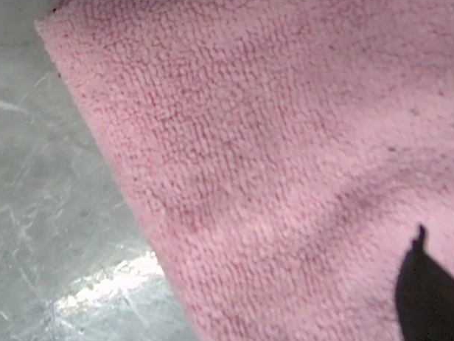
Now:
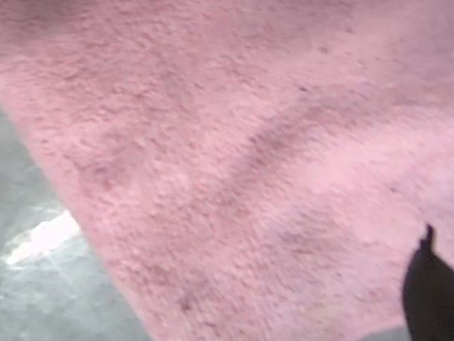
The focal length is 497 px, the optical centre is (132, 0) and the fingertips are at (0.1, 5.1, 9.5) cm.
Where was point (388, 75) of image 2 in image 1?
out of view
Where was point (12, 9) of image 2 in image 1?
[117, 52]
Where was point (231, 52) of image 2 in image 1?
[320, 107]
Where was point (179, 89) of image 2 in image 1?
[267, 140]
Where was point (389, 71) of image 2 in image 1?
out of view
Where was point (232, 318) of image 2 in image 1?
out of view
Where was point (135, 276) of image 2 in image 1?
[216, 324]
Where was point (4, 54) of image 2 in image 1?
[105, 93]
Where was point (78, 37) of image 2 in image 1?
[174, 82]
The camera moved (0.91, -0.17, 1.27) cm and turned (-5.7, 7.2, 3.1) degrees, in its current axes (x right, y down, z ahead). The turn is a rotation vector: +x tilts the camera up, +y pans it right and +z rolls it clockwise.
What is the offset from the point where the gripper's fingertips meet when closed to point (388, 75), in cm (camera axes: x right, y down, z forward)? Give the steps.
In image 1: out of view, so can't triangulate
Depth ≈ 12.7 cm
Right of the camera = (x - centre x) × depth / focal length = (388 - 132) × 12.7 / 497 = 6.5 cm
Down from the camera = (y - centre y) × depth / focal length = (75 - 0) × 12.7 / 497 = 1.9 cm
From the fingertips = (right, down, depth) - fingertips = (6.5, 1.9, 12.7) - (0.1, 5.1, 9.5) = (6.4, -3.2, 3.2) cm
Between the fingers? no
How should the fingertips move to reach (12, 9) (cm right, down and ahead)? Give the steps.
In image 1: (117, 52)
Lens distortion: small
With the camera's turn undone = (117, 52) rotated by (5.7, -7.2, -3.1) degrees = (56, 5)
Shift in x = 56 - 12 = 44 px
Pixels from centre = 56 - 132 = -76 px
Depth = (focal length × move right - pixels from centre × move ahead) / shift = (497 × 0.91 - (-76) × 1.27) / 44 = (452.27 - (-96.52)) / 44 = 548.79 / 44 = 12.5 cm
Right of the camera = (x - centre x) × depth / focal length = (12 - 132) × 12.5 / 497 = -3.0 cm
Down from the camera = (y - centre y) × depth / focal length = (9 - 0) × 12.5 / 497 = 0.2 cm
From the fingertips = (right, down, depth) - fingertips = (-3.0, 0.2, 12.5) - (0.1, 5.1, 9.5) = (-3.1, -4.9, 3.0) cm
Between the fingers? no
